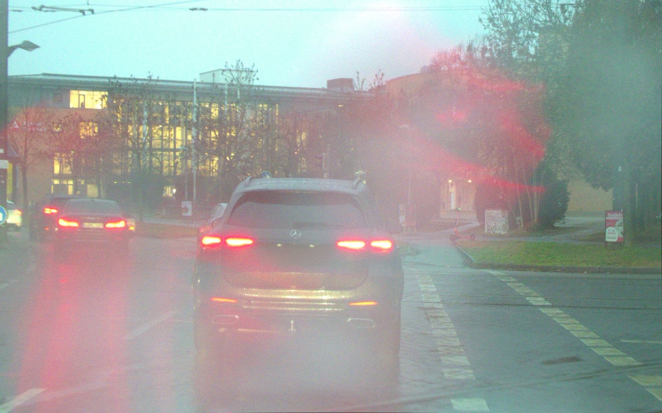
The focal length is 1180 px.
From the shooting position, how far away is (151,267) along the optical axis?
31.5 feet

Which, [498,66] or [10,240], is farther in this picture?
[10,240]

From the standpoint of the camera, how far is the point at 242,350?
31.2ft

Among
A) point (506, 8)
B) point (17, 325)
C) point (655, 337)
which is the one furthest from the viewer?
point (17, 325)

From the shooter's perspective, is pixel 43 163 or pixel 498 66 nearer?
pixel 498 66

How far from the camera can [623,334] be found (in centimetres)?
1238

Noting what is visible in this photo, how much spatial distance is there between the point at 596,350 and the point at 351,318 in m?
3.14

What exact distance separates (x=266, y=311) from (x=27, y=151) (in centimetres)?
2696

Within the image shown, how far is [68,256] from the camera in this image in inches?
1392

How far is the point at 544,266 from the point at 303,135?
18.6 metres

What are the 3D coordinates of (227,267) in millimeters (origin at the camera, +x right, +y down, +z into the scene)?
(-829, 529, 9607)

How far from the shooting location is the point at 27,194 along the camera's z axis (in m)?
35.1

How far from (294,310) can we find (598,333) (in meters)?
4.56

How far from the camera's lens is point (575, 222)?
53.9 meters

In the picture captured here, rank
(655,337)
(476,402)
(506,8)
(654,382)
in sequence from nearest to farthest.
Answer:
(476,402), (654,382), (655,337), (506,8)

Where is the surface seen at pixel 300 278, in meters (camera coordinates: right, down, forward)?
(-0.23, 0.62, 9.60)

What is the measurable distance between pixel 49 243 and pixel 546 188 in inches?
852

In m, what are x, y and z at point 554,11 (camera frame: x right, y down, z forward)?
(5.42, -4.58, 28.40)

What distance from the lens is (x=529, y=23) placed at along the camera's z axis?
29.4m

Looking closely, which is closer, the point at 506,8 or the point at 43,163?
the point at 506,8

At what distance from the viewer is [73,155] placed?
35.3 metres

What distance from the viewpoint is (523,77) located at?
94.9 ft

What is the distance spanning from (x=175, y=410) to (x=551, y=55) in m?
25.5
